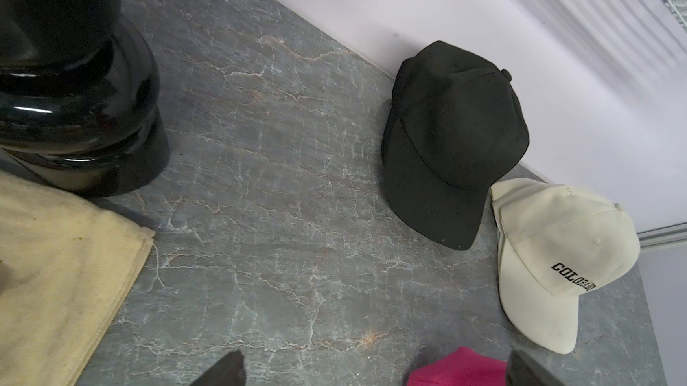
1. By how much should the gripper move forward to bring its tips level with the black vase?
3.8 inches.
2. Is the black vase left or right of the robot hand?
Left.
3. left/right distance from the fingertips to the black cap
4.0 inches right.
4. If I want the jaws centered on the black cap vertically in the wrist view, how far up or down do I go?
1.2 inches up.
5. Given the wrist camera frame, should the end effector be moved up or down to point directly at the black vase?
Up.
